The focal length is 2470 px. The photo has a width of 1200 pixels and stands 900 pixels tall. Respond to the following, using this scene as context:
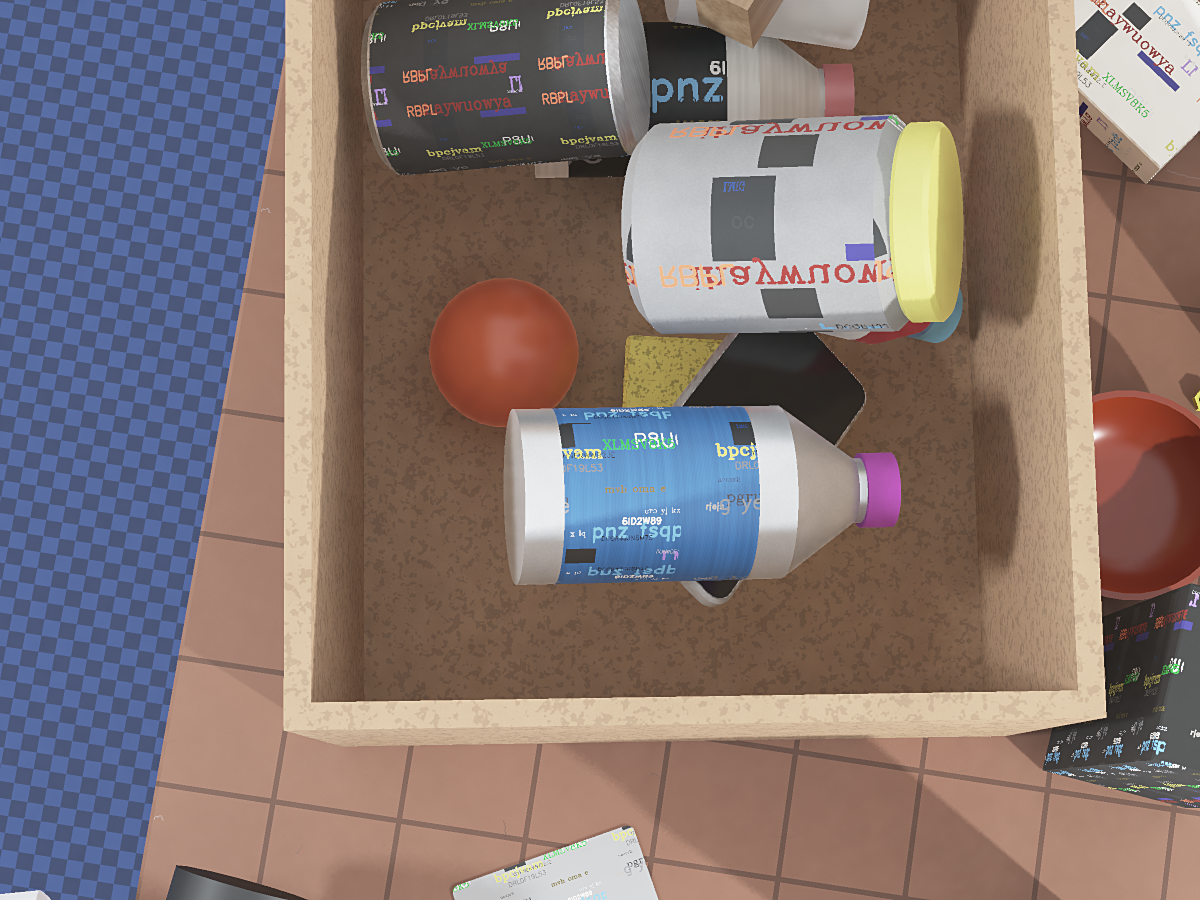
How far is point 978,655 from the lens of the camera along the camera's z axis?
1122 millimetres

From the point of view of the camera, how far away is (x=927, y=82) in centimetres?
116.1

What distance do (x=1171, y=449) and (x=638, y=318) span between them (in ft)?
0.824

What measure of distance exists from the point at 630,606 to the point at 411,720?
24.0 centimetres

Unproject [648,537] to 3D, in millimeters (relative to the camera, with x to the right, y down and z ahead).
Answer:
(19, 33, 946)

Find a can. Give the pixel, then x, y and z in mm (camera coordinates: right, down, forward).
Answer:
(504, 82), at (-39, -151, 1016)

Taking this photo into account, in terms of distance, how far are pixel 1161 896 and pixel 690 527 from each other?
0.321 meters

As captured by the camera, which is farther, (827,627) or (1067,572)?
(827,627)

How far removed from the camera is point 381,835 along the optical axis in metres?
1.112

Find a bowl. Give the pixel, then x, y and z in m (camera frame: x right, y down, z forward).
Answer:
(1146, 494), at (0.250, 0.020, 1.132)

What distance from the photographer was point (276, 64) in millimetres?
2090

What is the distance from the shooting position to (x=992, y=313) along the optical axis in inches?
42.46

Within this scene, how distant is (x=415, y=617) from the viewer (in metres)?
1.123

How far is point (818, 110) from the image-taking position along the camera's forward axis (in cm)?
111.3

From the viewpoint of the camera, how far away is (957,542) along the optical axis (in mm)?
1130

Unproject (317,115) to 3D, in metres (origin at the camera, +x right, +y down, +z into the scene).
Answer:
(-0.109, -0.129, 0.954)

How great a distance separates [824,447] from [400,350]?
0.251 metres

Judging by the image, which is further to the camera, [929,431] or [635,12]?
[929,431]

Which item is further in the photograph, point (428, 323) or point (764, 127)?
point (428, 323)
